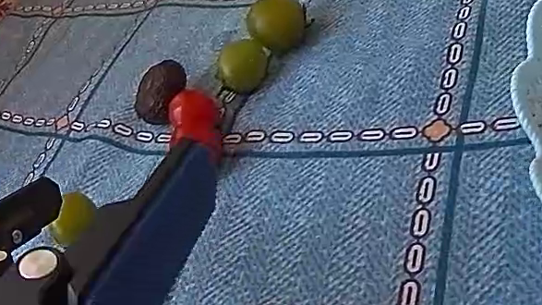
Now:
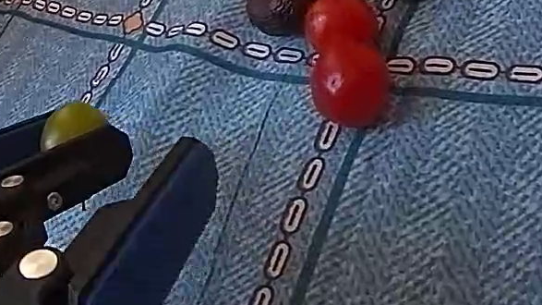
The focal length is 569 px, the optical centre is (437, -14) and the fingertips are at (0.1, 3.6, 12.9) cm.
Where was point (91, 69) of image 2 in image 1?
[33, 157]
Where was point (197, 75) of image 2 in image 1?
[104, 154]
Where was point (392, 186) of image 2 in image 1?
[218, 214]
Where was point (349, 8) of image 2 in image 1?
[197, 102]
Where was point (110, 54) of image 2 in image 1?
[46, 145]
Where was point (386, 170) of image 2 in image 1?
[216, 204]
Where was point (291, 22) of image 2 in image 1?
[162, 114]
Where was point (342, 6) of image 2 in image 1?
[192, 100]
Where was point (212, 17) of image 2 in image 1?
[115, 115]
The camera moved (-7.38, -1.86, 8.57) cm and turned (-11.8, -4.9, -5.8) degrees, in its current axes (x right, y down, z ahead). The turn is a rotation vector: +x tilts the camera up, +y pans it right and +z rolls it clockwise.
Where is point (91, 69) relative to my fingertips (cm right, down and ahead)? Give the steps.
Same point in image 1: (33, 157)
Lens distortion: too large to triangulate
Depth ≈ 23.6 cm
Right of the camera ≈ -16.7 cm
Down from the camera ≈ 4.0 cm
Offset = (right, down, depth) - fingertips = (-16.7, 4.0, 23.6) - (0.1, 3.6, 12.9) = (-16.8, 0.4, 10.7) cm
Would closing now pinch that exact spot? no
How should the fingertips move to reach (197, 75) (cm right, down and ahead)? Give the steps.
Same point in image 1: (104, 154)
Lens distortion: too large to triangulate
Depth ≈ 21.8 cm
Right of the camera ≈ -9.9 cm
Down from the camera ≈ 3.7 cm
Offset = (right, down, depth) - fingertips = (-9.9, 3.7, 21.8) - (0.1, 3.6, 12.9) = (-10.0, 0.1, 8.9) cm
Would closing now pinch that exact spot? no
